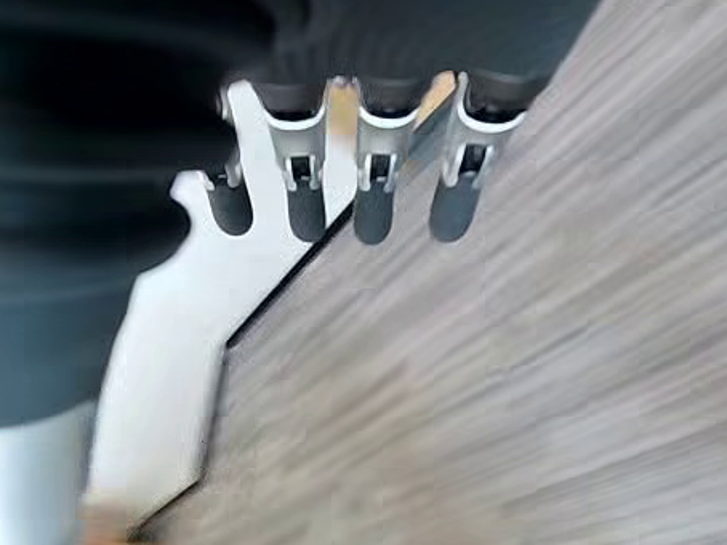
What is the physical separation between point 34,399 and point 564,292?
0.852 metres

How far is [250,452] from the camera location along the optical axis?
1383mm

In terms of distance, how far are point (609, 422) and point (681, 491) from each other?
113 millimetres

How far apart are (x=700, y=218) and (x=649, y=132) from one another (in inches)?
7.40

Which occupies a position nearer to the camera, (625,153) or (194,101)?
(194,101)

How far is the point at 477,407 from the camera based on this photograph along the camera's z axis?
2.836 feet

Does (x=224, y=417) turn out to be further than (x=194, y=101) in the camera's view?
Yes

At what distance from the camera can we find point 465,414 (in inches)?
34.60

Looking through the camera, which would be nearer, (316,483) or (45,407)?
(45,407)

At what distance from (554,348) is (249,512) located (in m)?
0.907

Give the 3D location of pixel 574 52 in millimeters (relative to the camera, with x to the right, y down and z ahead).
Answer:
(398, -419, 1064)

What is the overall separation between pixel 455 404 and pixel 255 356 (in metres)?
0.878

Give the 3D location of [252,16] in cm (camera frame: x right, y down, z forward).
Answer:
(-1.4, -3.2, 6.5)

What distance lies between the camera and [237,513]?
4.260 ft

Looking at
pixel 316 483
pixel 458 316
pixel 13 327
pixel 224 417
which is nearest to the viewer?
pixel 13 327

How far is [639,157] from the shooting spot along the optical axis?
0.847 m

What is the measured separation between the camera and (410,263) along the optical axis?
117.8cm

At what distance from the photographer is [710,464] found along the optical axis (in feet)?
1.969

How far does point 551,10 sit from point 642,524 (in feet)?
2.302

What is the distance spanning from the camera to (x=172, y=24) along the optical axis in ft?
0.189

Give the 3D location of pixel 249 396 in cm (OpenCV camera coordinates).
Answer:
(-36.0, 39.1, 153.7)

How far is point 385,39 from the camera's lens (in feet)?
0.274

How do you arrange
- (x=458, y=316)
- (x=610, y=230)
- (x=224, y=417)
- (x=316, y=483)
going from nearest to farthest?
(x=610, y=230) < (x=458, y=316) < (x=316, y=483) < (x=224, y=417)
